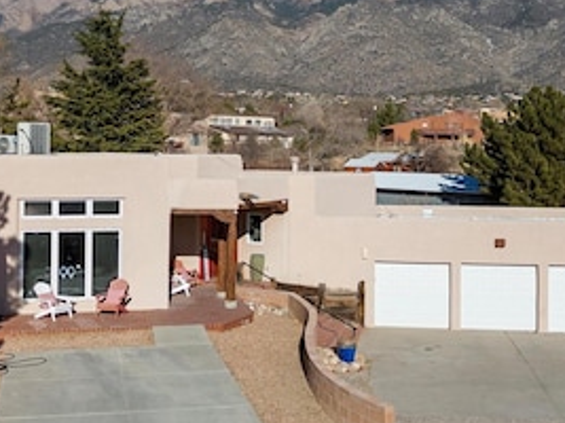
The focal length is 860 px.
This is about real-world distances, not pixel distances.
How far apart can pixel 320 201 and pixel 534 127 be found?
14461mm

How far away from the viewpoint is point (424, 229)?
1977 cm

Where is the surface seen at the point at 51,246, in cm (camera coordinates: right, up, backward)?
(-442, -66, -1662)

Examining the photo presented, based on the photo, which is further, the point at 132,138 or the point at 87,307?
the point at 132,138

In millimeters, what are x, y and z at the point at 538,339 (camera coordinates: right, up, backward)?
(5708, -2842, -19069)

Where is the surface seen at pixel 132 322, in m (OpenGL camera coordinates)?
(-2.80, -2.06, -16.22)

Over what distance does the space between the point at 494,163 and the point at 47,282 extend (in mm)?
22580

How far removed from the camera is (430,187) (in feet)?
123

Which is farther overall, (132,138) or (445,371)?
(132,138)

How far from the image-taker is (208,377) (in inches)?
530

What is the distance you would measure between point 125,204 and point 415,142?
180 ft

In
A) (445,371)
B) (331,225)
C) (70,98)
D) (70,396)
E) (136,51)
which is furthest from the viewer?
(136,51)

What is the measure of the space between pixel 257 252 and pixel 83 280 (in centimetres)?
658

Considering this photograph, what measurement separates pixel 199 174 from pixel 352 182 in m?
4.51

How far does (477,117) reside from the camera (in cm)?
7683

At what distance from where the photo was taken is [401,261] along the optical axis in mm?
19917

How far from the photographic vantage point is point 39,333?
15.4 metres

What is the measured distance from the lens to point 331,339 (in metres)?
17.4

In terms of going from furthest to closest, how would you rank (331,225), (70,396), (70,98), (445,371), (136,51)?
1. (136,51)
2. (70,98)
3. (331,225)
4. (445,371)
5. (70,396)

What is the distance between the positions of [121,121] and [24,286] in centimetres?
2622

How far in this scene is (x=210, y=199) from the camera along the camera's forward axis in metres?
17.8

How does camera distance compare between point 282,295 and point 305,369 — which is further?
point 282,295

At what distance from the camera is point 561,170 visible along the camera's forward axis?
3208 cm
